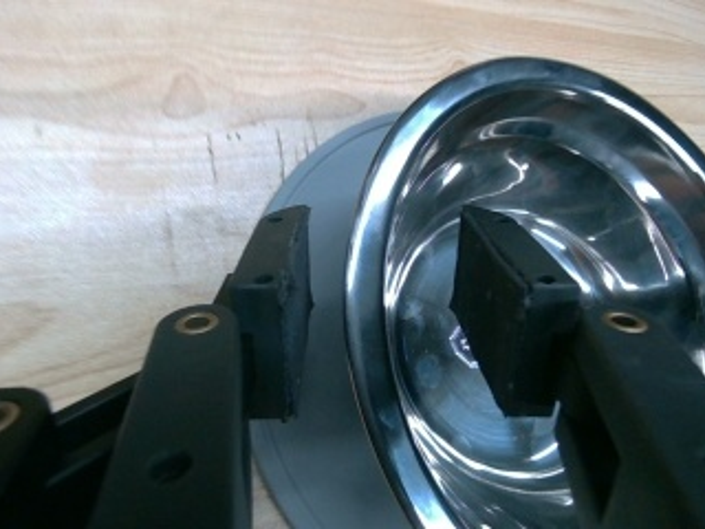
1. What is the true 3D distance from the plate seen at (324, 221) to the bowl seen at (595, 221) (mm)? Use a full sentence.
From the plate seen at (324, 221) to the bowl seen at (595, 221) it is 90mm.
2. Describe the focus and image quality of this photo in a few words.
Slightly soft and grainy
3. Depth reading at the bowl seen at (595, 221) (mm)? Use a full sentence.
The estimated depth of the bowl seen at (595, 221) from the camera is 157mm.
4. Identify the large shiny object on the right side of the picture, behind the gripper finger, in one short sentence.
It is a shiny metal bowl.
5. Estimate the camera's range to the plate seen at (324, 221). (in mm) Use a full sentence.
From where the picture was taken, the plate seen at (324, 221) is about 142mm away.
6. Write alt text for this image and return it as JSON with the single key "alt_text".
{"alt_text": "Two black gripper fingers above a shiny metal bowl and a flat grey disc on a light wood-grain surface."}
